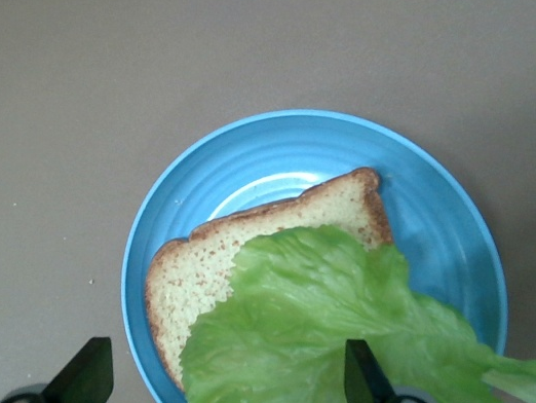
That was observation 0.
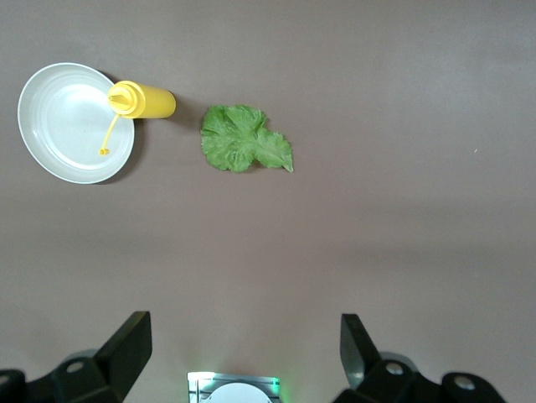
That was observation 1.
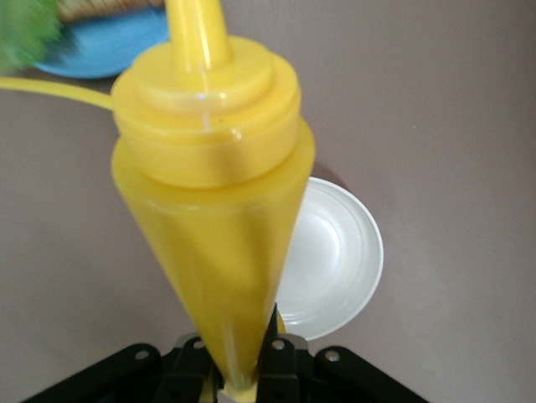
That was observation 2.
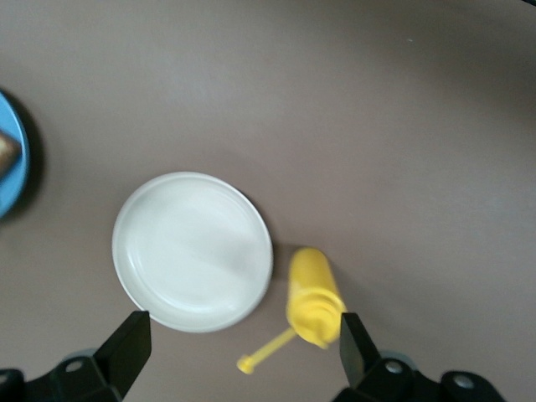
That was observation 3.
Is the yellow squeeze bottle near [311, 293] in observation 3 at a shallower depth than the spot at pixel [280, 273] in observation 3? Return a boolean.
true
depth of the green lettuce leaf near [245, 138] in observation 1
About 55 centimeters.
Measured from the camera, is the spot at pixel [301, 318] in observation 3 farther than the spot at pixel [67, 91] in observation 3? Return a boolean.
false
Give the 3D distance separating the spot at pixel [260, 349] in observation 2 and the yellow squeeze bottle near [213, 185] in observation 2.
Around 6 centimeters.
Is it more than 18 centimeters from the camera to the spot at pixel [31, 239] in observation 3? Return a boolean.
true
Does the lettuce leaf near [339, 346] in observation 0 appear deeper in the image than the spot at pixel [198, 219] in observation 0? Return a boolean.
false
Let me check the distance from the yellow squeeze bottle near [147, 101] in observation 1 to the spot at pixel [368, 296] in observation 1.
approx 51 centimeters
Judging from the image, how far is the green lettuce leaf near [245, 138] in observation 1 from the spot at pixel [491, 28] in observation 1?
Estimated: 42 centimeters.
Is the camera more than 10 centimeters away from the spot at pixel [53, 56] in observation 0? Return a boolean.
true
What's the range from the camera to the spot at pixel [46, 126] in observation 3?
The camera is 42 centimeters from the spot at pixel [46, 126] in observation 3.
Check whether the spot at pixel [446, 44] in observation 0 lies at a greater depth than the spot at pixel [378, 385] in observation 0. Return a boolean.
true
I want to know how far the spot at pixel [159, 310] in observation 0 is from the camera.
22 centimeters or so.
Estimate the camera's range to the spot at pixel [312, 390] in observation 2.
It's about 11 centimeters away.
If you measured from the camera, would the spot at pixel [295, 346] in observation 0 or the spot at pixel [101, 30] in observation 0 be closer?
The spot at pixel [295, 346] in observation 0 is closest.
